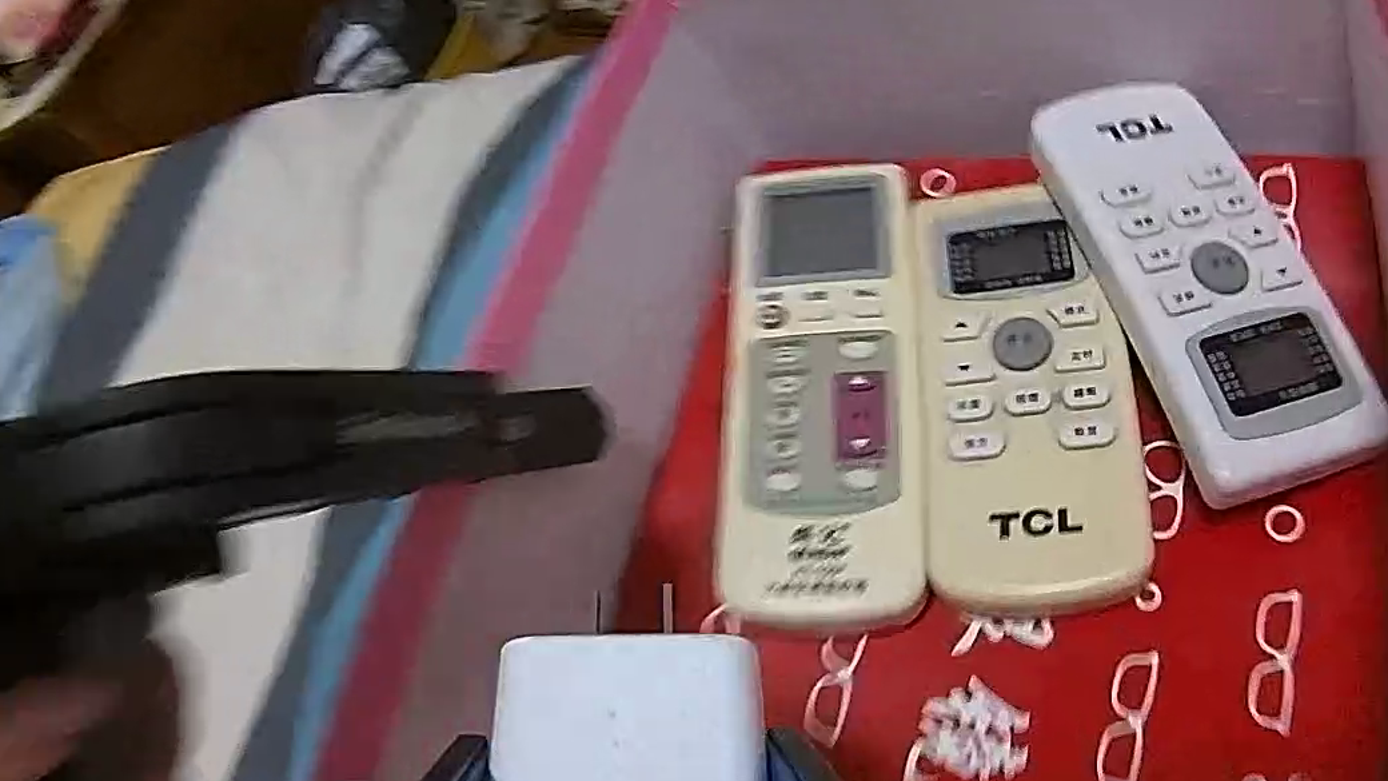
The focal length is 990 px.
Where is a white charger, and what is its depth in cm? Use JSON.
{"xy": [623, 754], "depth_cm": 12.4}
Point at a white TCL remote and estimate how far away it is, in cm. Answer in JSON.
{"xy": [1269, 394], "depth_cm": 19.9}
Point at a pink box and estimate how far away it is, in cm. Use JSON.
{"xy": [920, 26], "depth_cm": 25.2}
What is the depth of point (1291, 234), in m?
0.222
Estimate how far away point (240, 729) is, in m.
0.386
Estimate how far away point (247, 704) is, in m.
0.392
